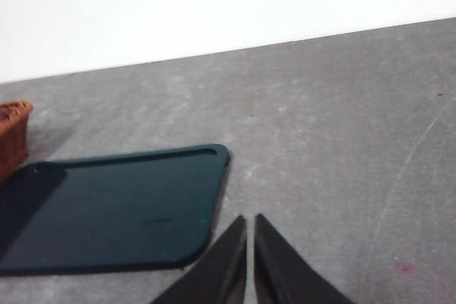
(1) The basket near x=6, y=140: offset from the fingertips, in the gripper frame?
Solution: left: 28.7 centimetres, down: 8.4 centimetres and forward: 29.6 centimetres
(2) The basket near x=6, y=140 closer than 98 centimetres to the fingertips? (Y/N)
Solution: Y
